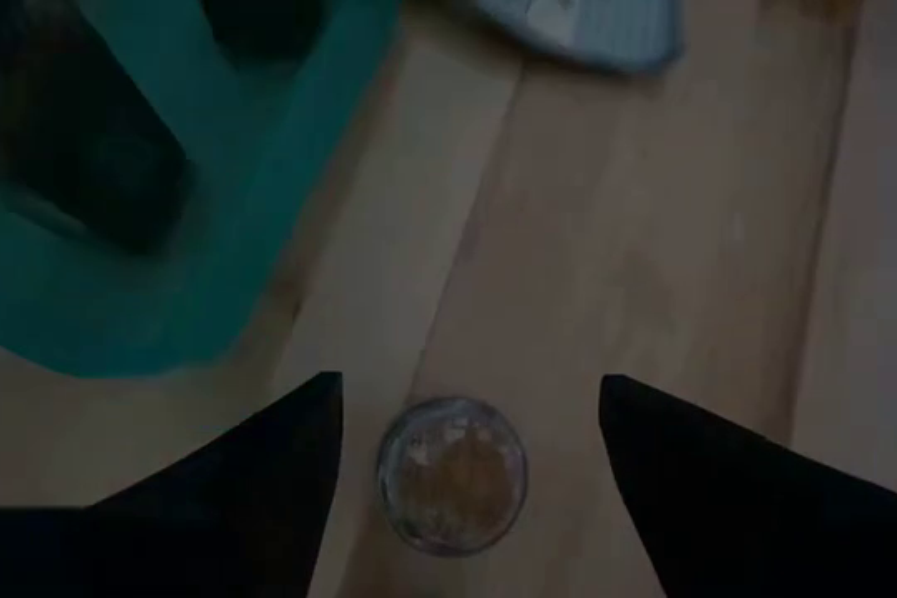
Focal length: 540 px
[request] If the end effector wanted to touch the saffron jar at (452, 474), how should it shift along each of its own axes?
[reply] left: 0.5 cm; down: 2.6 cm; forward: 0.9 cm
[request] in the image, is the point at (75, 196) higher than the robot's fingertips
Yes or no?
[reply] yes
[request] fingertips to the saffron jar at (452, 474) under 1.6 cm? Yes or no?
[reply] no
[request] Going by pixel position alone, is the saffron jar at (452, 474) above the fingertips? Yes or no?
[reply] no
